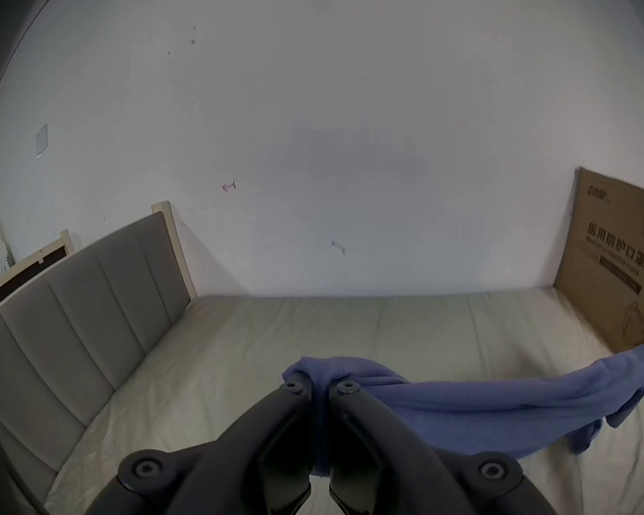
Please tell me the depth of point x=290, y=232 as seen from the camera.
Estimated at 76 cm.
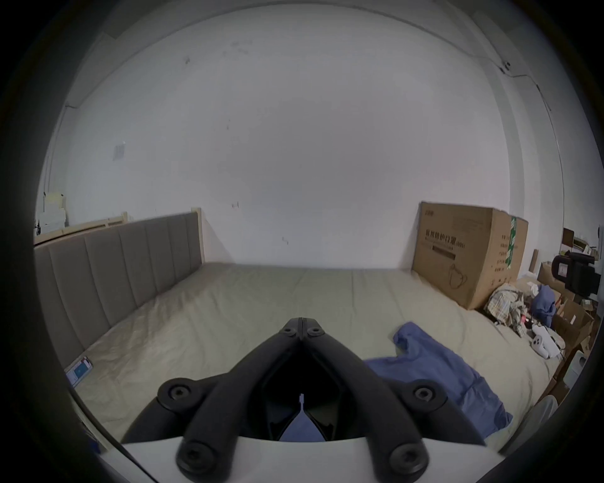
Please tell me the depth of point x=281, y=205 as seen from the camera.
Estimated at 108 cm.
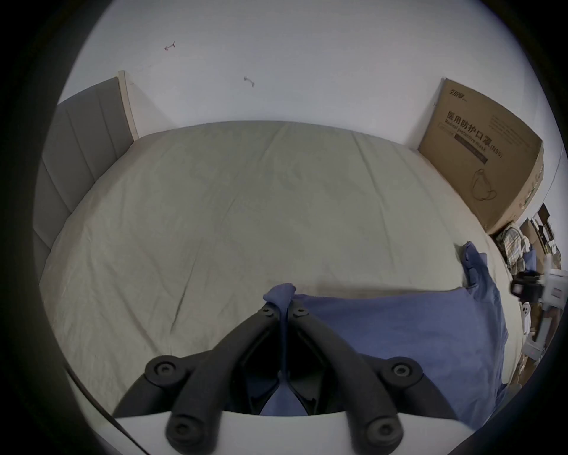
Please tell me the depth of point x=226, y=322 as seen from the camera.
Estimated at 16 cm.
